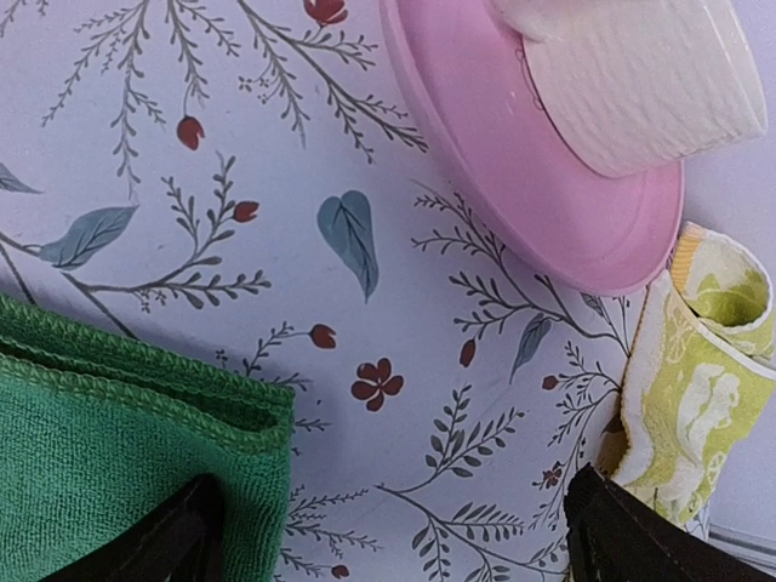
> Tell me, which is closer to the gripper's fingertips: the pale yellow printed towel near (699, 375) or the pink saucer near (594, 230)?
The pink saucer
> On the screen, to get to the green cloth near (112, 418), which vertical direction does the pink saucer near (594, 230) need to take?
Down
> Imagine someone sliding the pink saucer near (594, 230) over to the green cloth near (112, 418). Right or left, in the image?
Left
